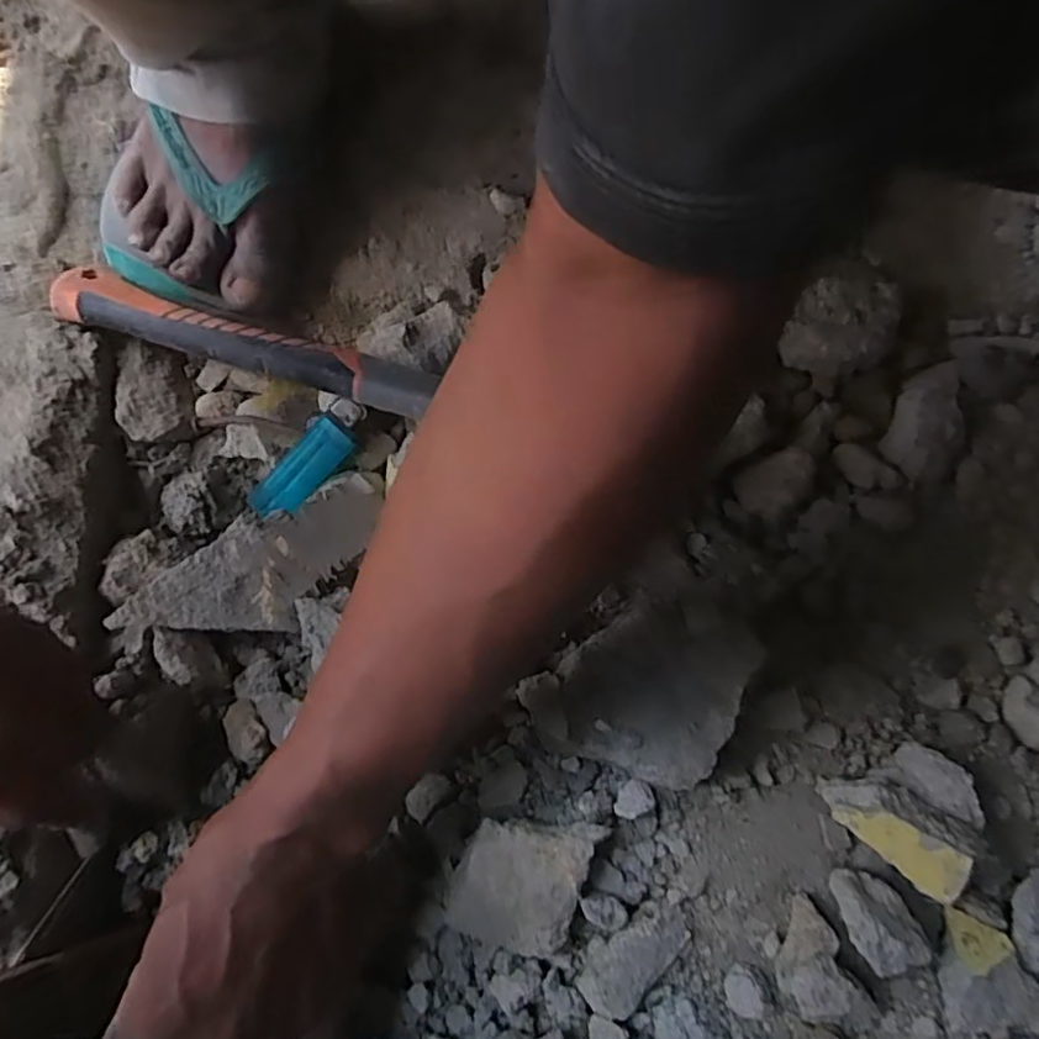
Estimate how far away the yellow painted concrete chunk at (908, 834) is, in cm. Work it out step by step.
Edges: (820, 782), (971, 876)
Real size ≈ 7.8 cm
Apparent size = √((971 − 820)² + (876 − 782)²) = 178 px
Focal length ≈ 690 px
Depth = focal length × real size / apparent size = 690 × 7.8 / 178 = 30.2 cm
